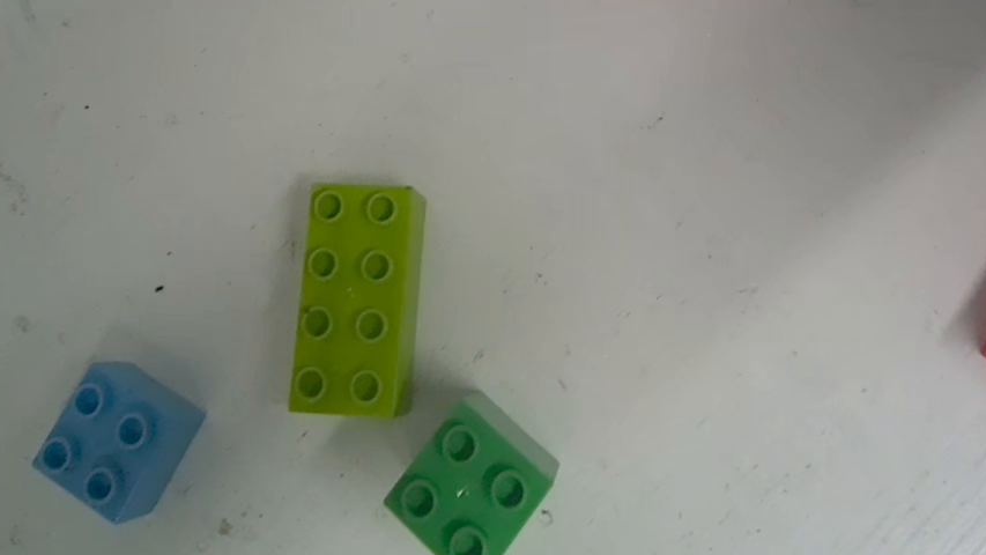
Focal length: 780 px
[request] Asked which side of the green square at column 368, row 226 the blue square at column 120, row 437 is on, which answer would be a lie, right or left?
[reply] Right.
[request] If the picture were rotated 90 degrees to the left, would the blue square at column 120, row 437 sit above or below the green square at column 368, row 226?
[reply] Below.
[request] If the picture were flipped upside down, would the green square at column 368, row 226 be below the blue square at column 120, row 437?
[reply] Yes.
